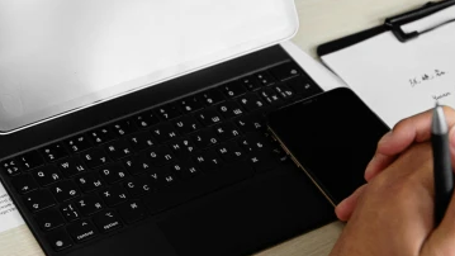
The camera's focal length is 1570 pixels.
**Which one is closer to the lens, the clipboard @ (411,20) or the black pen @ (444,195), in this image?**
The black pen

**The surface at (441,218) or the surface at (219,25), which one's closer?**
The surface at (441,218)

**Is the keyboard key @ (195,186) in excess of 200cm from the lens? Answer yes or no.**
No

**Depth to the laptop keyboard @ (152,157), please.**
100.7cm

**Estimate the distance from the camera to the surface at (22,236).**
96.7cm

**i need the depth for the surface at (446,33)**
111.1cm

